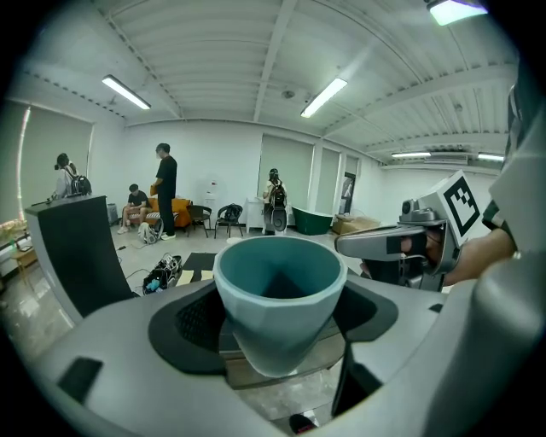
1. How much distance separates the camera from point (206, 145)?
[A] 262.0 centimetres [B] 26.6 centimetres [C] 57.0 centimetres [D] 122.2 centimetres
A
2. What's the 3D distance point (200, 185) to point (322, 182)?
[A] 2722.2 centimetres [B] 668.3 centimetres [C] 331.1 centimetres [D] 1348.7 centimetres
C
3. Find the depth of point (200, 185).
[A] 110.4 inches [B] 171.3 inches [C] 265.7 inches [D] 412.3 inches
A
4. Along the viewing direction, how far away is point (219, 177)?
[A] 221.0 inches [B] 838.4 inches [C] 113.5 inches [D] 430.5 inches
C
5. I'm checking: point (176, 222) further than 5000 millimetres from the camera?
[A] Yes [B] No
B
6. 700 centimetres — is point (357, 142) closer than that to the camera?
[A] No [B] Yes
B
